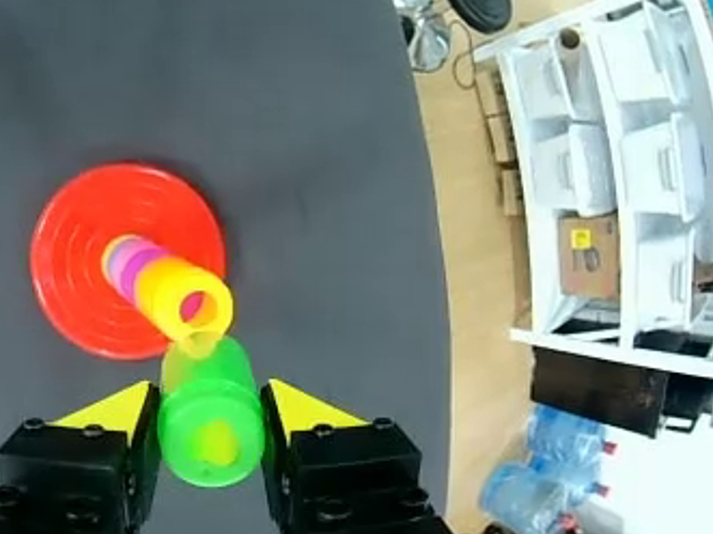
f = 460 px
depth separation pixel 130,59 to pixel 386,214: 15.6 cm
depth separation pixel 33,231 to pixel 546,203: 129.2 cm
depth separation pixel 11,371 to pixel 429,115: 116.1 cm
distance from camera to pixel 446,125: 151.2 cm
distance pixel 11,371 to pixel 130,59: 30.8 cm
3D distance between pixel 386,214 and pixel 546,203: 131.4 cm
